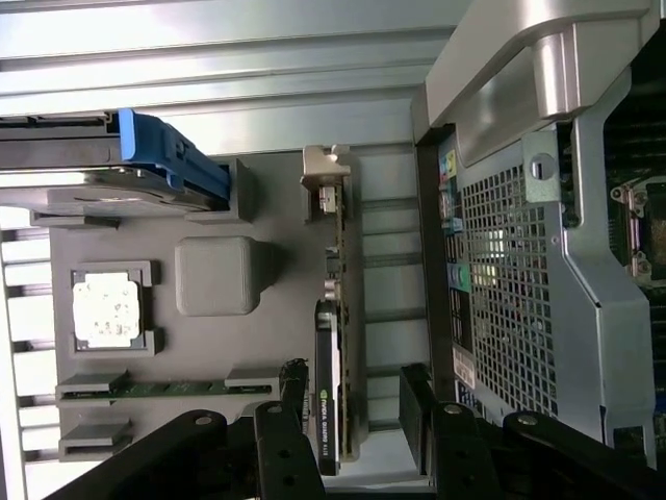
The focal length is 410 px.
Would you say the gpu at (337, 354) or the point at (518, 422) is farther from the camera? The gpu at (337, 354)
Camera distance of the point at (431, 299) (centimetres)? 27.7 centimetres
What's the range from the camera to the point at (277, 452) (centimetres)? 8.4 centimetres
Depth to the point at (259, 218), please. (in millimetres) 287 millimetres
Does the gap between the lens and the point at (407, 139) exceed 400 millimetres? Nope
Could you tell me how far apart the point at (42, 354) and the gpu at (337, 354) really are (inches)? 9.0 inches
